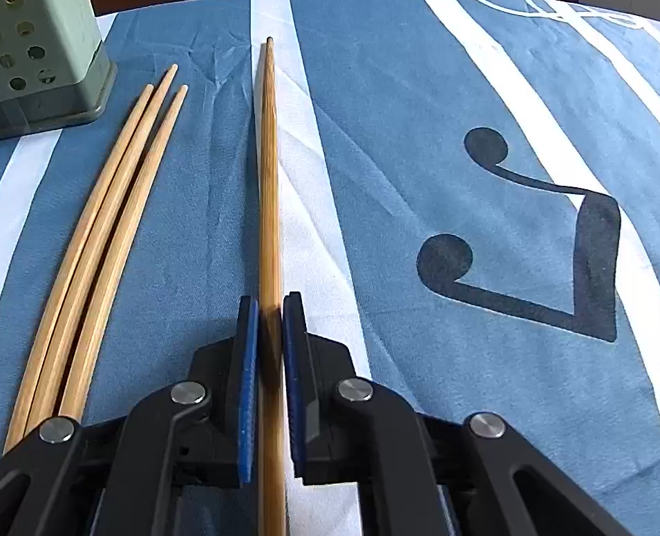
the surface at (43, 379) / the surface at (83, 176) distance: 4 in.
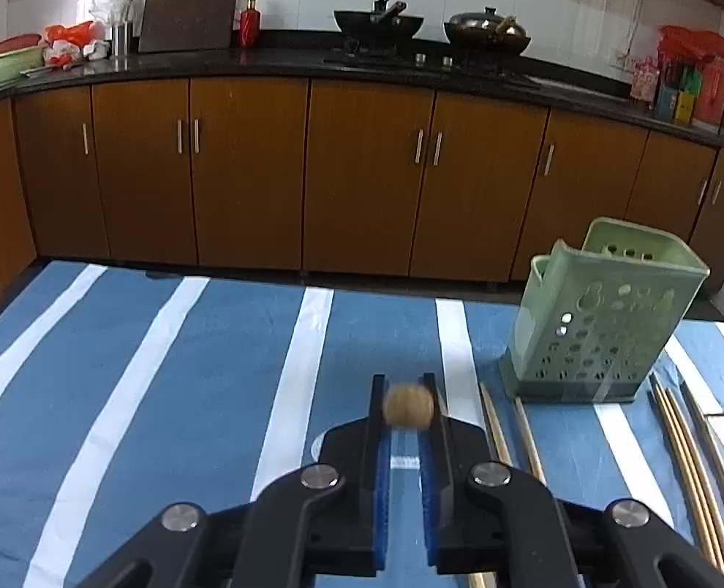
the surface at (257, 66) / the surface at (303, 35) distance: 22 in.
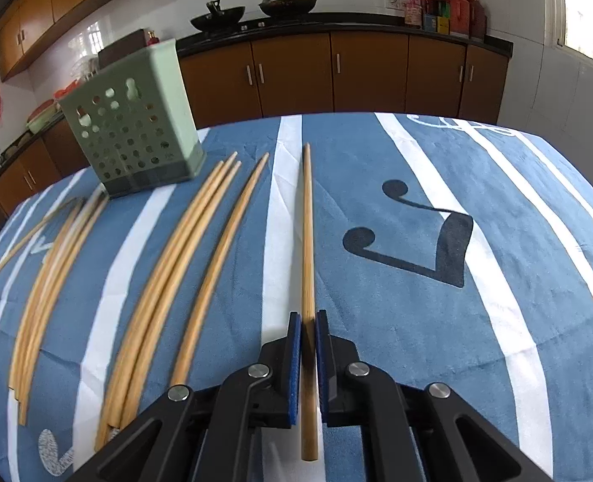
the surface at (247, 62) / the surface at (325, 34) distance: 16 in.
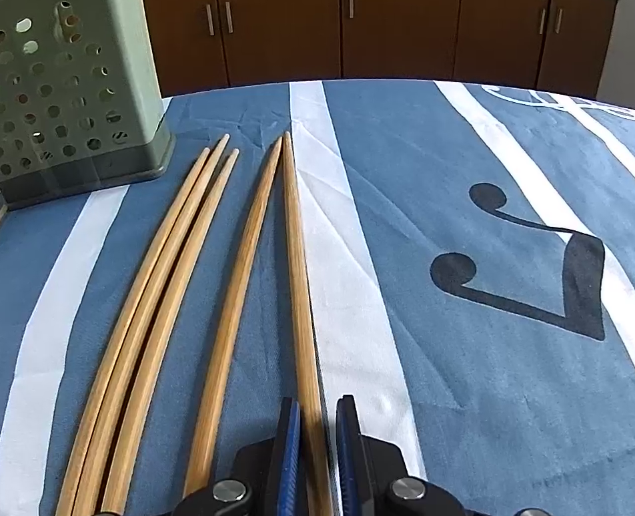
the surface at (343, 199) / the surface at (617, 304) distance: 6 in.
